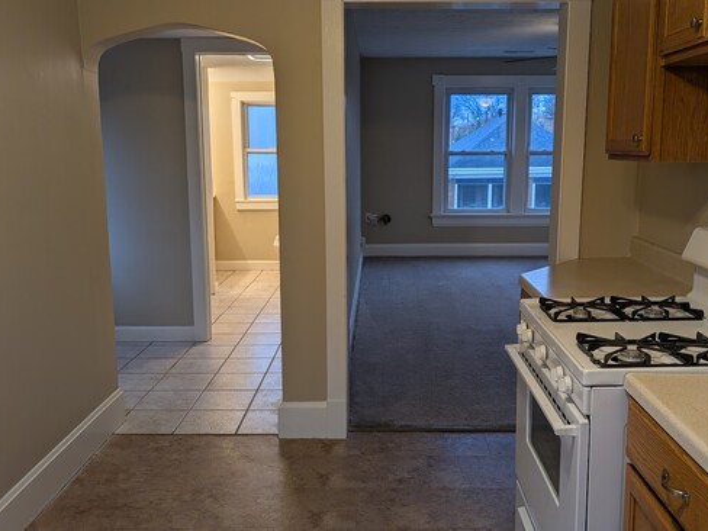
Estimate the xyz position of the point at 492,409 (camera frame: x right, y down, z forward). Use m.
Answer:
(0.70, 0.73, 3.61)

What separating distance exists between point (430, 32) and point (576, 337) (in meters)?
4.94

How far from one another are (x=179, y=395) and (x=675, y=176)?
2719mm

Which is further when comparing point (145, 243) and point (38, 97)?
point (145, 243)

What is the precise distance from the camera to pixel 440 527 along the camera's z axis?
2.55m

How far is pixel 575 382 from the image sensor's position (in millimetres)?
1602

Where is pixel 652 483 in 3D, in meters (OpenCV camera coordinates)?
(0.59, 0.43, 1.40)

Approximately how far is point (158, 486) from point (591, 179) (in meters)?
2.21

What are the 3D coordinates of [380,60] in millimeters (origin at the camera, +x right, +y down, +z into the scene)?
(306, -2321, 8143)

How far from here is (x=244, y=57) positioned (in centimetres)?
528

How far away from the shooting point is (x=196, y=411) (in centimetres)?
370

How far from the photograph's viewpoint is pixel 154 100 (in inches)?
186

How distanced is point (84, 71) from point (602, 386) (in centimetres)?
256

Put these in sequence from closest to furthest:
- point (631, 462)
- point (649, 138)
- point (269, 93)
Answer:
point (631, 462), point (649, 138), point (269, 93)

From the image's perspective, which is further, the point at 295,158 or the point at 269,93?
the point at 269,93

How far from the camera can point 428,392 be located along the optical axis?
3894 millimetres

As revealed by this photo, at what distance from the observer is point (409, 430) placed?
339 centimetres

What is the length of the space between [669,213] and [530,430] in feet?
3.71

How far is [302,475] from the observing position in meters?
2.97

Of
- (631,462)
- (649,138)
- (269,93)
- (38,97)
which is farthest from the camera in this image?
(269,93)

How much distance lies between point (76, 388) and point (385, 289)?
3.91m

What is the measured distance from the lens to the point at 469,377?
4.12m

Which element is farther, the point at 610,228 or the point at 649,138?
the point at 610,228
